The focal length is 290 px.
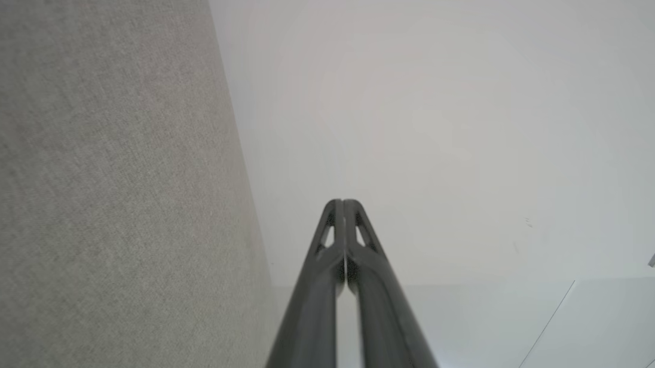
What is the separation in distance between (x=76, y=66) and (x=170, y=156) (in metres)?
0.093

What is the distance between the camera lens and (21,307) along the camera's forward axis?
14.0cm

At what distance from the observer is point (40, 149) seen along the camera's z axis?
0.145 metres

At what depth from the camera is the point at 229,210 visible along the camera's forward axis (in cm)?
36.3

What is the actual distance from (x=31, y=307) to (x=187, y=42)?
23.3 centimetres

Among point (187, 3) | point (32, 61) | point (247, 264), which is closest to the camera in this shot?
point (32, 61)

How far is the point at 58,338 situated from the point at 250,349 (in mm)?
315

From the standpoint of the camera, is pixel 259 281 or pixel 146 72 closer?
pixel 146 72

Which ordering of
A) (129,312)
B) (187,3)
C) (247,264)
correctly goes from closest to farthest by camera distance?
(129,312) < (187,3) < (247,264)

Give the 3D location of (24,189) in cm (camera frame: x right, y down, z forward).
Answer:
(-13.9, 0.2, 13.9)

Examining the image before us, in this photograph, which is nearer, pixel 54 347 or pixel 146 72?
pixel 54 347

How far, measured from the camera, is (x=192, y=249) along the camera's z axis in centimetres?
27.5

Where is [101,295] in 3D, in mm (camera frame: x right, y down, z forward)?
(-133, 65, 183)

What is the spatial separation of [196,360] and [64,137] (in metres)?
0.227

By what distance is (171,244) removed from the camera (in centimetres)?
24.5

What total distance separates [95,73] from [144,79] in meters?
0.043

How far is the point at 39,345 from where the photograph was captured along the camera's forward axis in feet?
0.488

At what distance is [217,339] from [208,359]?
2.2 centimetres

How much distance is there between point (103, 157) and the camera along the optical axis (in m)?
0.181

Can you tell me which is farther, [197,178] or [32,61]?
[197,178]

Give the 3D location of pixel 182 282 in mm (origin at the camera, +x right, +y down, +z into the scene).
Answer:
(-122, 83, 262)

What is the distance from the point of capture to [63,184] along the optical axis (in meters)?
0.157

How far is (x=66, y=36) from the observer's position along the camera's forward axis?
15.4cm
